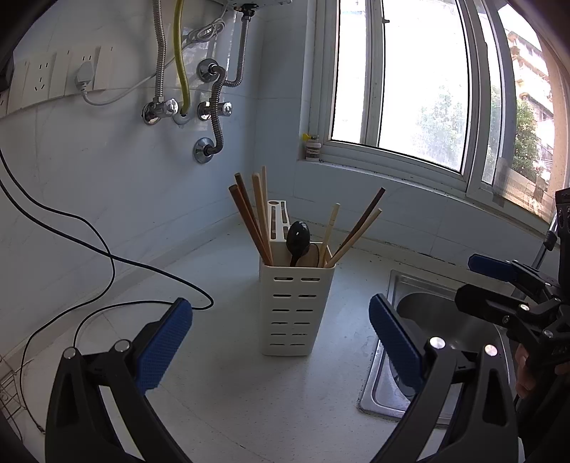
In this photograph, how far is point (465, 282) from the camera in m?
0.454

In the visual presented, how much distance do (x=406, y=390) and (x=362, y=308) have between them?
7.34 inches

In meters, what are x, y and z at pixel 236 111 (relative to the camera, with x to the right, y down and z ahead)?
(-0.125, -0.349, 0.518)

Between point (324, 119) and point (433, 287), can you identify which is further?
point (324, 119)

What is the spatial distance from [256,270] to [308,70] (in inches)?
22.63

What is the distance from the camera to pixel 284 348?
285 mm

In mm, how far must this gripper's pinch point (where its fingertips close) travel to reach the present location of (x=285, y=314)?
130

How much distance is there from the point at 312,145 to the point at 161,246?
483 mm

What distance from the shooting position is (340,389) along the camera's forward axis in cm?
24.6

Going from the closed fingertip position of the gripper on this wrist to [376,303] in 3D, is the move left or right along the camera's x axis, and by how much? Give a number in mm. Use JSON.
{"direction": "right", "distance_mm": 46}

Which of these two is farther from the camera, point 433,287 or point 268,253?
point 433,287

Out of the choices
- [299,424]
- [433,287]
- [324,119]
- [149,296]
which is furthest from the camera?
[324,119]

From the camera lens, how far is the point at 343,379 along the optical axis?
26.0cm

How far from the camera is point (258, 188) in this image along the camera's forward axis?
0.604 ft

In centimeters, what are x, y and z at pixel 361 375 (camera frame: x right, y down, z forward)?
(11.8, 20.1, 26.3)

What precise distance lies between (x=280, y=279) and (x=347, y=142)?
0.543 meters

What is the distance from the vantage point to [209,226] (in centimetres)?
58.1

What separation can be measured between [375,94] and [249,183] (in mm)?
497

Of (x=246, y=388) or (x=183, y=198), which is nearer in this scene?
(x=246, y=388)

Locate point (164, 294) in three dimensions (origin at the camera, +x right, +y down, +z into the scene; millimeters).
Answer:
(-234, 110, 385)

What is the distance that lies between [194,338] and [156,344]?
0.282 metres

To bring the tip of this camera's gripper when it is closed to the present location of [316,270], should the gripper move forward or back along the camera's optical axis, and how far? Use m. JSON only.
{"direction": "forward", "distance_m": 0.087}

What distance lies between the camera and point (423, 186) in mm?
500

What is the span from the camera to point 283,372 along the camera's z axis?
27.2 centimetres

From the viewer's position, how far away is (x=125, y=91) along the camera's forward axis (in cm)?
24.5

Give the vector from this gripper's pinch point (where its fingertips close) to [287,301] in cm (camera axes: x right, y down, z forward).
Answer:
(0.7, 3.4, 10.8)

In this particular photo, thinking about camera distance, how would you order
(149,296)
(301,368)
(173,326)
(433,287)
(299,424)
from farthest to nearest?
(433,287), (149,296), (301,368), (299,424), (173,326)
